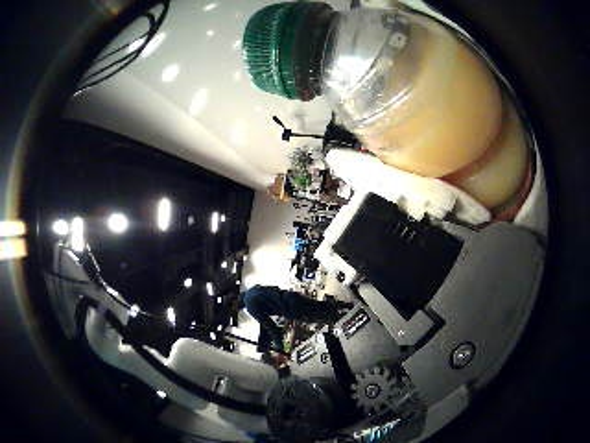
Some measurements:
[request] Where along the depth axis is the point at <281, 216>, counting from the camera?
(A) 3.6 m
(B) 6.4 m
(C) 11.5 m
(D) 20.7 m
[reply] B
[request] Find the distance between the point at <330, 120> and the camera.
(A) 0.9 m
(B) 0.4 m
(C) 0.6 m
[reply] A
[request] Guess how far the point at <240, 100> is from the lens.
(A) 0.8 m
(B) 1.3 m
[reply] A
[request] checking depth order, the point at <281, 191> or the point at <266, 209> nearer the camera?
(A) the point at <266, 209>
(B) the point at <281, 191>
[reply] B
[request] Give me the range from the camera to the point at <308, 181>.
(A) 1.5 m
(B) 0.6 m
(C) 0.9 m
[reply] A
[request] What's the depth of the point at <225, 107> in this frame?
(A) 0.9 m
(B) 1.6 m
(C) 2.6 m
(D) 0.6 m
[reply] A
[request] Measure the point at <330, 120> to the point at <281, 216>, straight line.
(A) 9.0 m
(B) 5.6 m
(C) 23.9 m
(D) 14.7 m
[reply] B
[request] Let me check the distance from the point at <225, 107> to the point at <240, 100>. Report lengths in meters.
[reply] 0.2 m.
